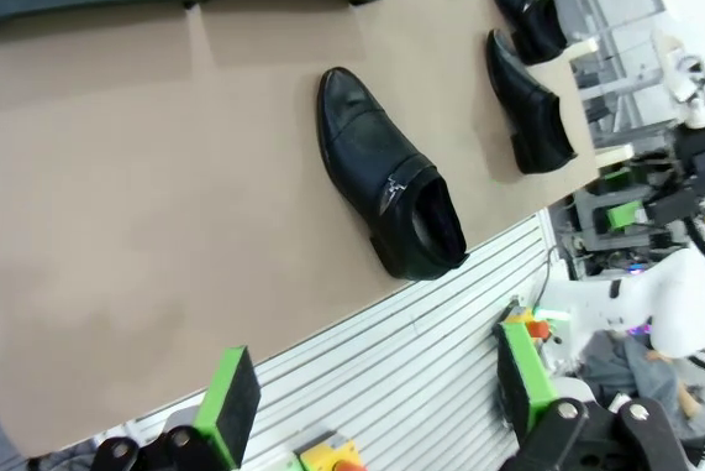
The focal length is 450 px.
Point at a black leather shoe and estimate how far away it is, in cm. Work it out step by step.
Pixel: (388, 181)
Edges: (323, 75), (444, 272)
Span in pixels = √((444 - 323)² + (272 - 75)²) = 231 px
Actual span ≈ 26.8 cm
Distance from the camera = focal length × actual span / span in pixels = 450 × 26.8 / 231 = 52.2 cm
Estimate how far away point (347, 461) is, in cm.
56.1
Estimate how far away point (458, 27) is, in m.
0.719
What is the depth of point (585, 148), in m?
0.974
